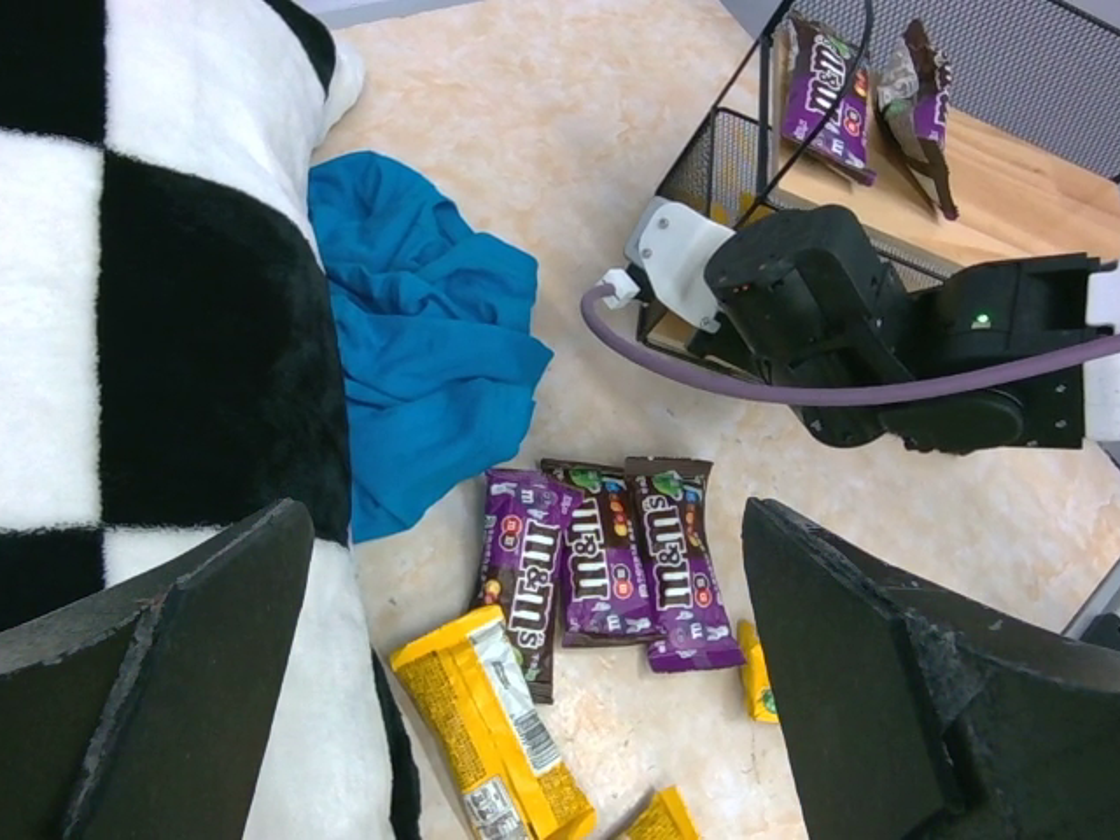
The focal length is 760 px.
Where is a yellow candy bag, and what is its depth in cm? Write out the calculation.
Pixel: (459, 672)
Edge pixels: (449, 760), (538, 719)
Span in pixels = sqrt((538 - 449)^2 + (760 - 719)^2) = 98 px
Actual span ≈ 5.0 cm
Distance from the camera = focal length * actual span / span in pixels = 760 * 5.0 / 98 = 38.8 cm
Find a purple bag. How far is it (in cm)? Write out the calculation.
Pixel: (695, 646)
Edge pixels: (671, 459), (697, 669)
Span in pixels = sqrt((697 - 671)^2 + (669 - 459)^2) = 212 px
Actual span ≈ 13.3 cm
Distance from the camera = focal length * actual span / span in pixels = 760 * 13.3 / 212 = 47.7 cm
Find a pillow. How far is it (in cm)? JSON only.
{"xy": [56, 375], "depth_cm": 24.0}
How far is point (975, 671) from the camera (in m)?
0.07
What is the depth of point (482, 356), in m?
0.45
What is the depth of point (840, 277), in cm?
33.0
